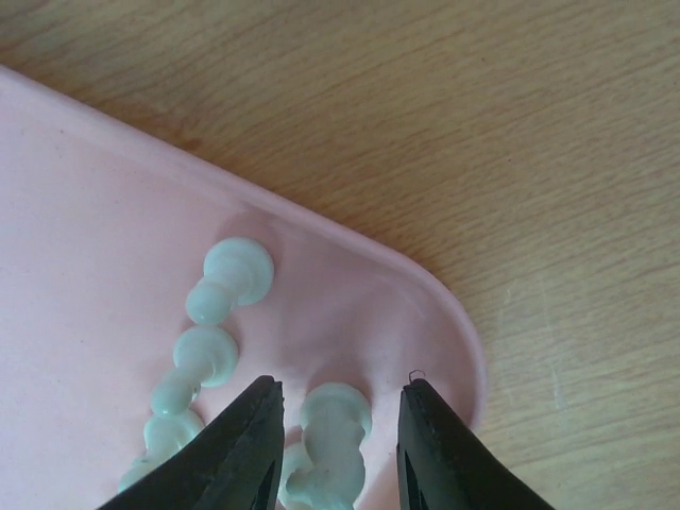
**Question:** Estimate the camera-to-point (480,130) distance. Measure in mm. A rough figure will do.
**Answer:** 86 millimeters

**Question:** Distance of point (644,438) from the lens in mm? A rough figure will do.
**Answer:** 102 millimeters

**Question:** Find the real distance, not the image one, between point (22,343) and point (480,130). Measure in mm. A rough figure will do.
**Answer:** 127 millimeters

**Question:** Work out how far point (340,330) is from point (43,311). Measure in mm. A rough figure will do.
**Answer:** 78 millimeters

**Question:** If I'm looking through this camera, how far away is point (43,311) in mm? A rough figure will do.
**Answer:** 107 millimeters

